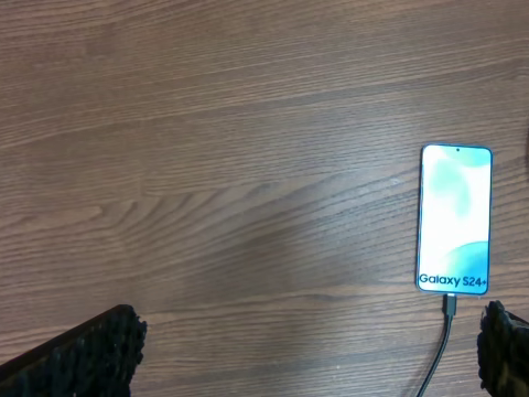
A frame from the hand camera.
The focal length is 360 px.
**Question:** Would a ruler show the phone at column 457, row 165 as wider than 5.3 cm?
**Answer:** Yes.

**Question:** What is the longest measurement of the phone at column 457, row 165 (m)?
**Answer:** Around 0.156 m.

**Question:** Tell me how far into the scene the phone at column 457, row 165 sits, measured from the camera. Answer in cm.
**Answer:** Around 38.6 cm.

